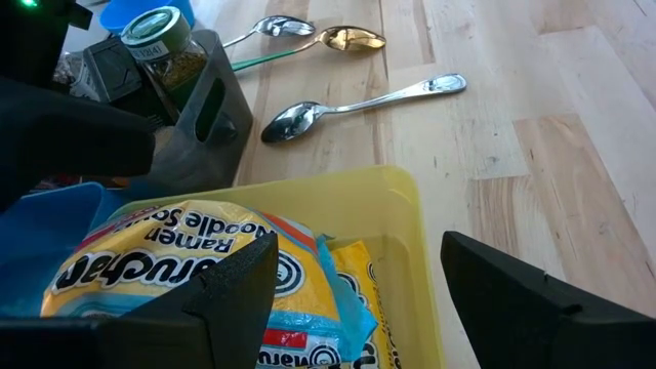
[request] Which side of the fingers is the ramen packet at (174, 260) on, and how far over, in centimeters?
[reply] 7.2 left
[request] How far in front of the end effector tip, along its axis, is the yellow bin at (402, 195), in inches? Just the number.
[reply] 2.8
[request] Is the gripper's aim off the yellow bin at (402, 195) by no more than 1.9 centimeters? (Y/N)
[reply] N
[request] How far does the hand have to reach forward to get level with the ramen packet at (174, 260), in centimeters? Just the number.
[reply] 1.7
